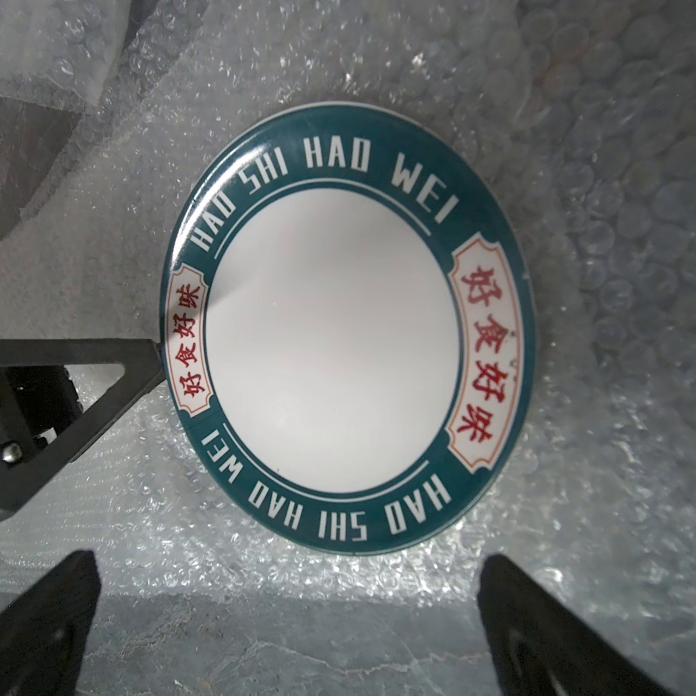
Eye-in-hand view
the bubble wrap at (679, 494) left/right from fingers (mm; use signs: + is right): 121
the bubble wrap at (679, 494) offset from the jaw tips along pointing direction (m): 0.030
